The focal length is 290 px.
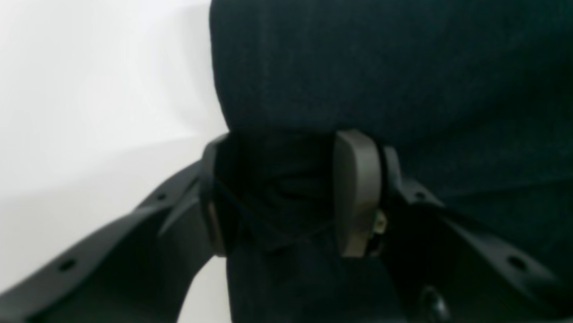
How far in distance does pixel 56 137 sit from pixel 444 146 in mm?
182

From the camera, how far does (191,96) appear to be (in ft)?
0.448

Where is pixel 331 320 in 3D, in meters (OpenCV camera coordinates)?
(0.020, 0.071, 0.125)

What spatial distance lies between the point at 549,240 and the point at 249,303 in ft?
0.448

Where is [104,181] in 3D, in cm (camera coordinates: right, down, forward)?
(-9.2, 1.0, 14.8)

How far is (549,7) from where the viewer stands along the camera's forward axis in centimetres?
10.3

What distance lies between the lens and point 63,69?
0.139 meters

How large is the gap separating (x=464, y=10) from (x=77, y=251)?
142 millimetres

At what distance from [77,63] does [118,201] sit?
68 millimetres

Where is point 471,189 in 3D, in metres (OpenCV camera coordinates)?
(0.080, 0.012, 0.120)

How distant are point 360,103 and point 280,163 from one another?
0.133 feet

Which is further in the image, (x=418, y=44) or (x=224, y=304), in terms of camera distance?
(x=224, y=304)

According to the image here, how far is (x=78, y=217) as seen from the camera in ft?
0.500

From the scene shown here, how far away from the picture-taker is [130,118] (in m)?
0.141

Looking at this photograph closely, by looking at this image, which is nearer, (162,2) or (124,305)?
(124,305)

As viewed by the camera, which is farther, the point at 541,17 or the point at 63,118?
the point at 63,118

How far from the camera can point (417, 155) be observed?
119mm

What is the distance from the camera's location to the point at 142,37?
134 mm

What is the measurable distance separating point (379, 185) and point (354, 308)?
0.070m

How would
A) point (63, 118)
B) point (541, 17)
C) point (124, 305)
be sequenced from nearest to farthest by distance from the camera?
point (124, 305) → point (541, 17) → point (63, 118)

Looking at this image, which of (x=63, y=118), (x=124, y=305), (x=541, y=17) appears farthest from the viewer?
(x=63, y=118)

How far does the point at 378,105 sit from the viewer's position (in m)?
0.115

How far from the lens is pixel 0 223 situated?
157mm
